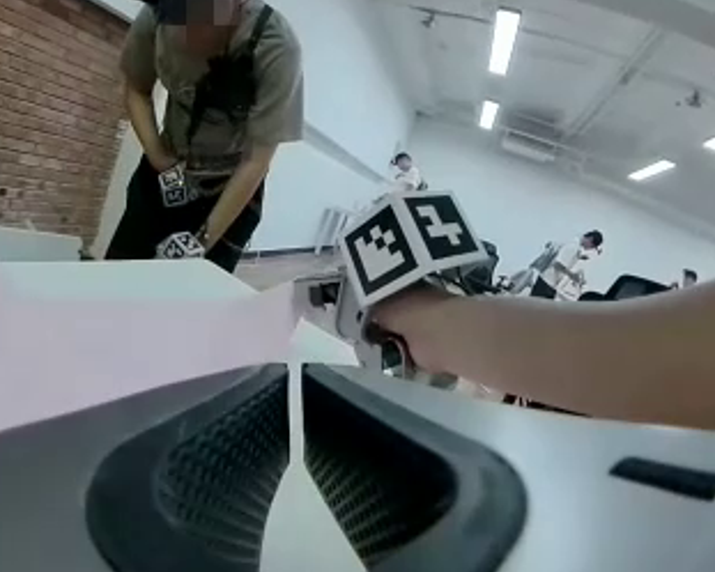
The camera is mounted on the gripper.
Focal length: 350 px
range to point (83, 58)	107 cm
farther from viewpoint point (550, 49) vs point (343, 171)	Point (343, 171)
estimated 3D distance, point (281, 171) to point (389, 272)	304 cm
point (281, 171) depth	301 cm
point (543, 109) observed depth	452 cm
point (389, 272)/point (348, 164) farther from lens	Point (348, 164)
